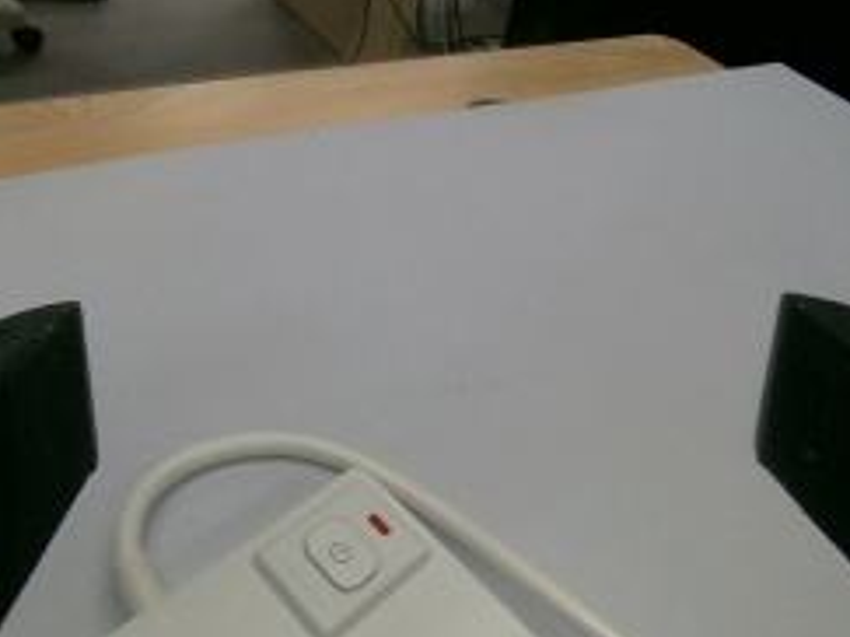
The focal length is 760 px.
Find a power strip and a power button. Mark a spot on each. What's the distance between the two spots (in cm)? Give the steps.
Power strip: at (337, 617), depth ≈ 17.5 cm
Power button: at (344, 558), depth ≈ 18.6 cm
Gap across the image ≈ 1.0 cm
Depth gap = 18.6 - 17.5 = 1.1 cm
Distance = √(gap across the image² + depth gap²) = √(1.0² + 1.1²) = 1.5 cm
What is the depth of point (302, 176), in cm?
35.6
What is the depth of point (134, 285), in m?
0.285
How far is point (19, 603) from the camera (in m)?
0.191
